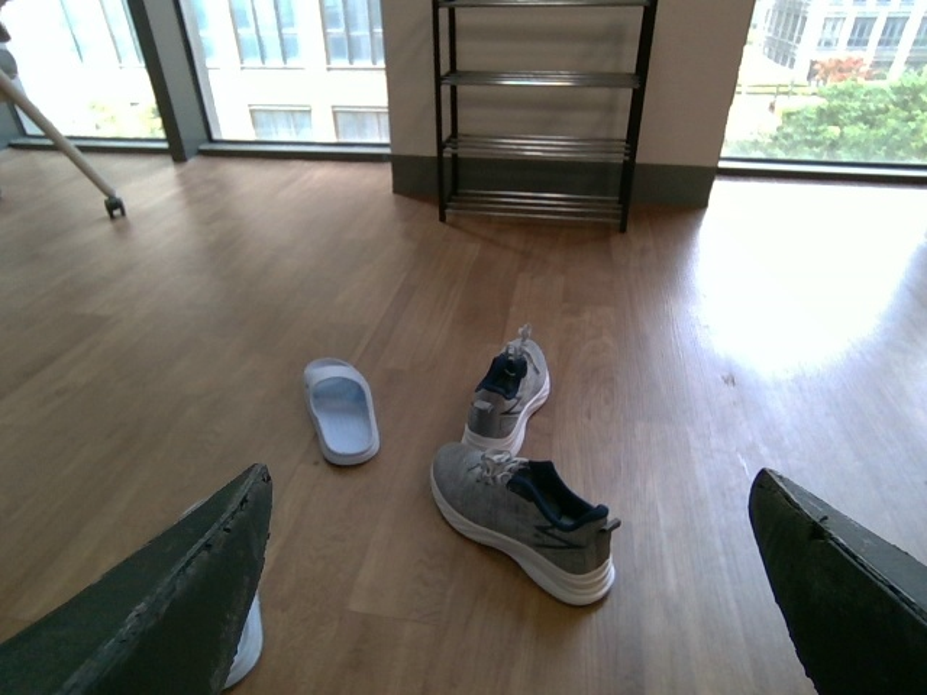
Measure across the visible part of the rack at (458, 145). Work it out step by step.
Real size ≈ 54.3 cm
Opposite edges: (436, 115), (640, 115)
Size in the image = 640 − 436 = 204 px
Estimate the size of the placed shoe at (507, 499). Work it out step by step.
Real size ≈ 24.4 cm
Opposite edges: (438, 452), (613, 570)
Size in the image = √((613 − 438)² + (570 − 452)²) = 211 px
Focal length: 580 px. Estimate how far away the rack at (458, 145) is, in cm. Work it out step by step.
Depth = focal length × real size / size in the image = 580 × 54.3 / 204 = 154.4 cm
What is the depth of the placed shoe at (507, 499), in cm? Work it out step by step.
Depth = focal length × real size / size in the image = 580 × 24.4 / 211 = 67.1 cm
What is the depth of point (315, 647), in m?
0.583
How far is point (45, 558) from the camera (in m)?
0.669
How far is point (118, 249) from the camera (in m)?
1.416
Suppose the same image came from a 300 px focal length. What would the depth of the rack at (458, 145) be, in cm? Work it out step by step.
Depth = focal length × real size / size in the image = 300 × 54.3 / 204 = 79.9 cm
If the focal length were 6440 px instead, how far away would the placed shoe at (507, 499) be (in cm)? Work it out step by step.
Depth = focal length × real size / size in the image = 6440 × 24.4 / 211 = 744.7 cm
